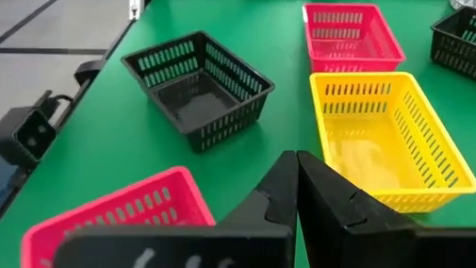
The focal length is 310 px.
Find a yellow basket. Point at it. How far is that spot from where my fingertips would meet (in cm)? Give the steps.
Where the fingertips would meet: pixel (295, 162), depth ≈ 10.9 cm
Yellow basket: pixel (390, 150), depth ≈ 31.5 cm
Forward = object depth − fingertip depth = 31.5 − 10.9 = 20.6 cm
Right of the fingertips ≈ 11.8 cm
Down from the fingertips ≈ 2.3 cm
Total distance = √(forward² + right² + down²) = √(20.6² + 11.8² + 2.3²) = 23.9 cm
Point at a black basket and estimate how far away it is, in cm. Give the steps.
Position in the image: (208, 91)
Edge pixels: (163, 111), (231, 54)
Size in the image = √((231 − 163)² + (111 − 54)²) = 89 px
Physical size ≈ 10.6 cm
Depth = focal length × physical size ÷ size in the image = 310 × 10.6 ÷ 89 = 36.9 cm
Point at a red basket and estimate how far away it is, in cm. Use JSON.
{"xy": [352, 43], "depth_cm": 46.6}
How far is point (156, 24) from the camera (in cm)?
51.9
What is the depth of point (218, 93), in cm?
38.5
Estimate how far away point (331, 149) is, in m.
0.318
